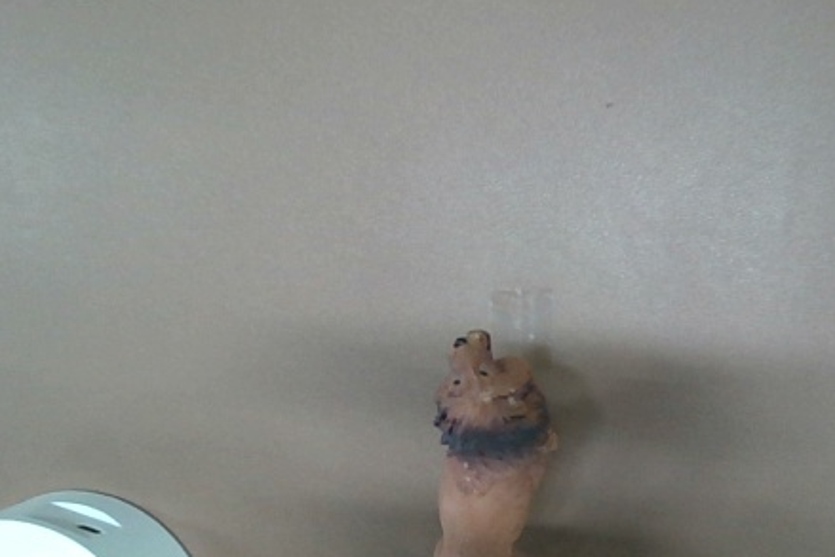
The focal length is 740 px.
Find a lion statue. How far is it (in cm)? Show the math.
Pixel: (484, 495)
Opposite edges: (441, 487), (540, 488)
Size in the image = sqrt((540 - 441)**2 + (488 - 487)**2) = 99 px
Actual size ~ 3.0 cm
Distance = focal length * actual size / size in the image = 740 * 3.0 / 99 = 22.4 cm
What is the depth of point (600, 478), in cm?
27.0
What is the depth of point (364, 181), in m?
0.276
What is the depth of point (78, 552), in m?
0.257
